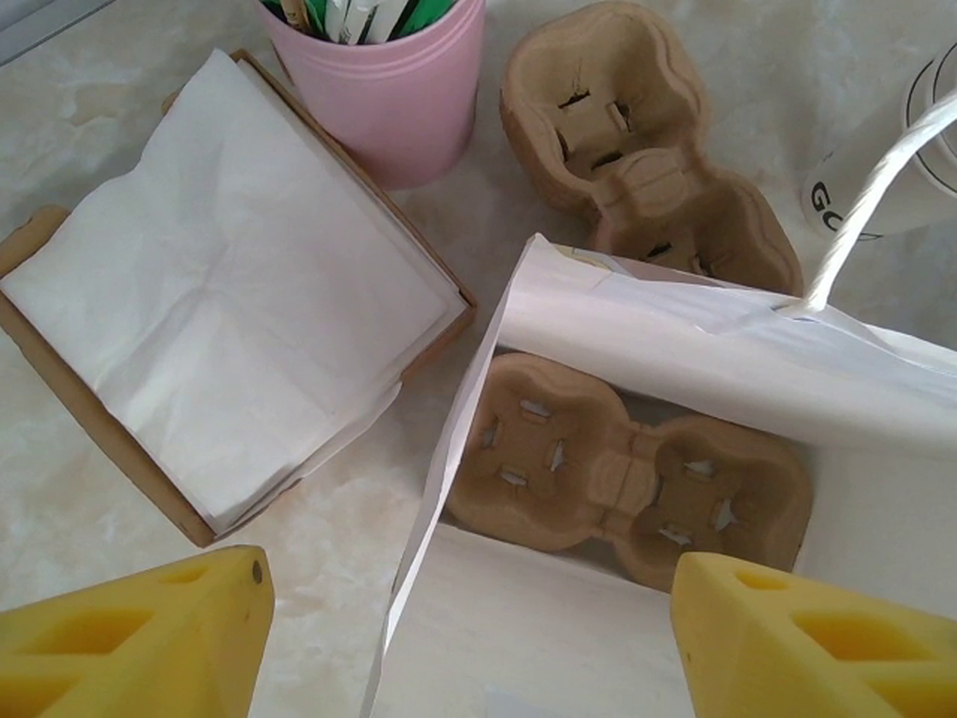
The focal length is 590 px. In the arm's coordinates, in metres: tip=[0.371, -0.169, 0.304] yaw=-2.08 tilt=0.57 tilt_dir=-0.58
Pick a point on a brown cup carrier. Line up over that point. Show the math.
Brown cup carrier: at (559, 471)
Going straight down, the gripper lands at: (451, 471)
Gap right in the image: about 0.069 m
Gap up in the image: about 0.000 m
Image right, in the arm's axes = (cos(yaw), sin(yaw)) = (cos(-2.08), sin(-2.08)) = (-0.487, -0.873)
Image up, in the arm's axes = (-sin(yaw), cos(yaw)) = (0.873, -0.487)
Move = gap right * image right + gap up * image up = 0.069 * (-0.487, -0.873) + 0.000 * (0.873, -0.487) = (-0.034, -0.060) m
New position = tip + move = (0.371, -0.169) + (-0.034, -0.060) = (0.337, -0.229) m
Length of the move = sqrt((-0.034)^2 + (-0.060)^2) = 0.069 m
Already lined up (within 0.02 m)? 0.069 >= 0.02, so no
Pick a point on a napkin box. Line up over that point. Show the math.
Napkin box: at (27, 240)
Going straight down, the gripper lands at: (451, 471)
Gap right in the image: about -0.248 m
Gap up in the image: about 0.133 m
Image right, in the arm's axes = (cos(yaw), sin(yaw)) = (cos(-2.08), sin(-2.08)) = (-0.487, -0.873)
Image up, in the arm's axes = (-sin(yaw), cos(yaw)) = (0.873, -0.487)
Move = gap right * image right + gap up * image up = -0.248 * (-0.487, -0.873) + 0.133 * (0.873, -0.487) = (0.237, 0.152) m
New position = tip + move = (0.371, -0.169) + (0.237, 0.152) = (0.608, -0.017) m
Length of the move = sqrt(0.237^2 + 0.152^2) = 0.282 m
Already lined up (within 0.02 m)? 0.282 >= 0.02, so no
